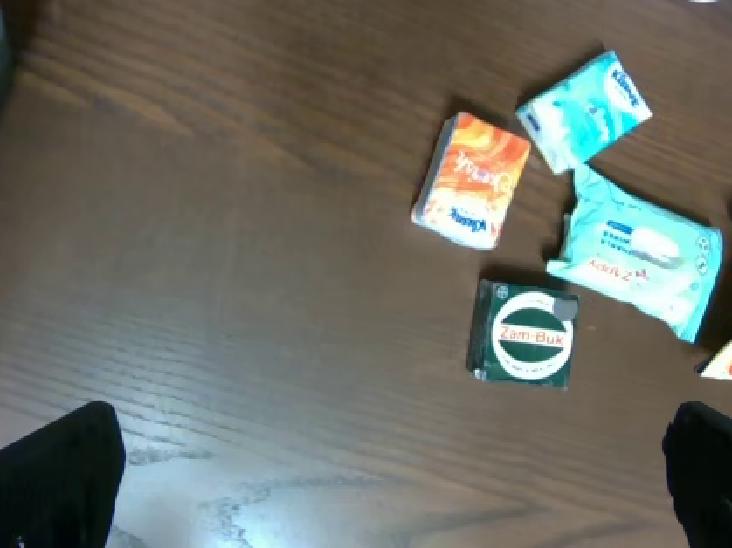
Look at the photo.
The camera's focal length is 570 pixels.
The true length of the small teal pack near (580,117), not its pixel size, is three inches.
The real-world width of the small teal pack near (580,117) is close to two inches.
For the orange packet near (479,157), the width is two inches.
